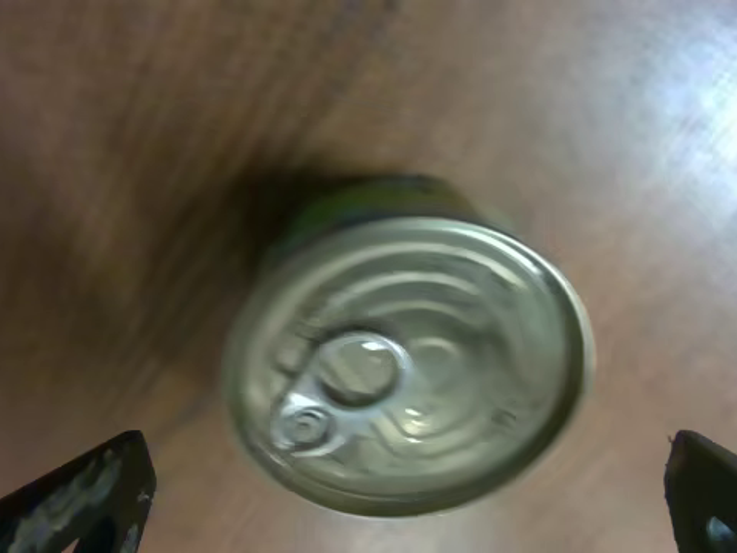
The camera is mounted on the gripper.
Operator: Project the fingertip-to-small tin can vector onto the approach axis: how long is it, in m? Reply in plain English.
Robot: Around 0.016 m to go.
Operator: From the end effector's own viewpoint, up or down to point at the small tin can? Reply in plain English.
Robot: Nudge it up.
